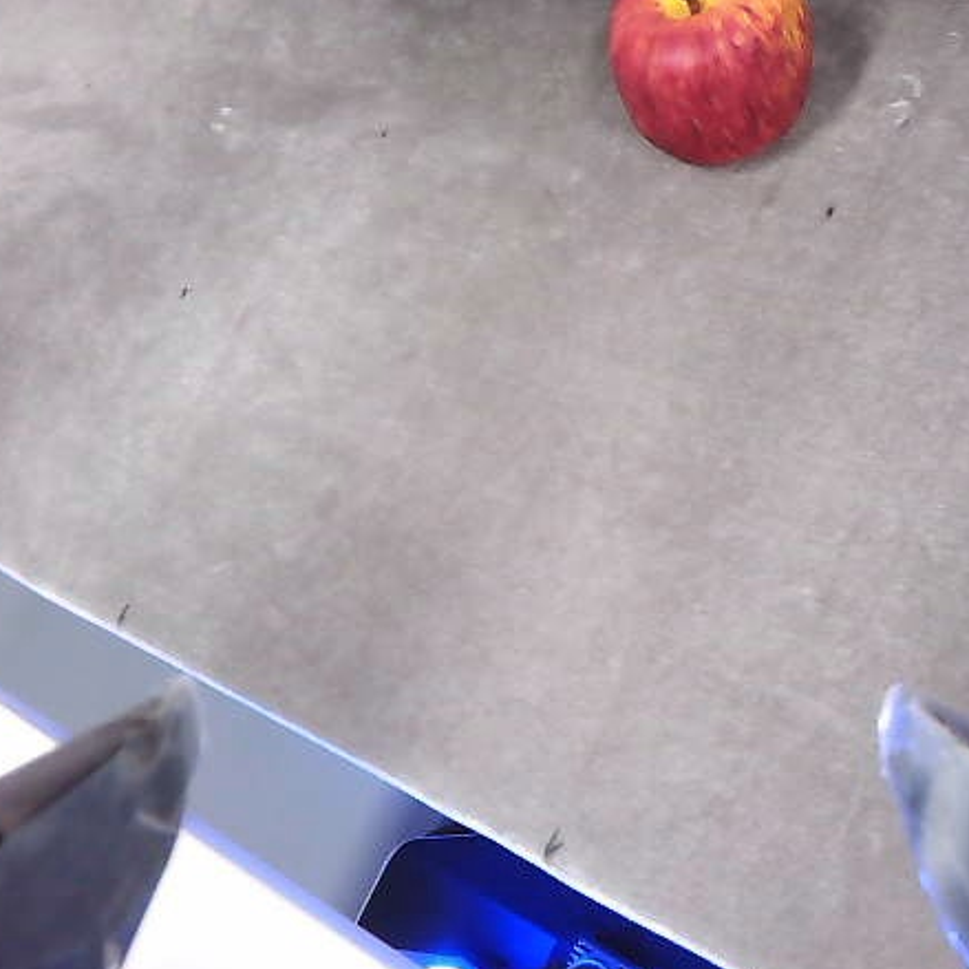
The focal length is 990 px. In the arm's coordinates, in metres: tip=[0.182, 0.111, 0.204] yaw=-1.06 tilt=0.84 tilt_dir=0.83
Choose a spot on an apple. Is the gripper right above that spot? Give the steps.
Apple: pixel (709, 71)
Spot straight below the gripper: (756, 856)
Offset right in the image ≈ 0.012 m (measured parallel to the ground, though from here the point appears left of the landing spot)
Offset up in the image ≈ 0.247 m
Image right, in the arm's axes = (cos(yaw), sin(yaw)) = (cos(-1.06), sin(-1.06)) = (0.489, -0.872)
Image up, in the arm's axes = (-sin(yaw), cos(yaw)) = (0.872, 0.489)
Move = offset right × image right + offset up × image up = 0.012 × (0.489, -0.872) + 0.247 × (0.872, 0.489) = (0.221, 0.110) m
Goal = tip + move = (0.182, 0.111) + (0.221, 0.110) = (0.403, 0.221) m
Distance to move = √(0.221² + 0.110²) = 0.247 m
Lined up (within 0.02 m)? 0.247 ≥ 0.02, so no
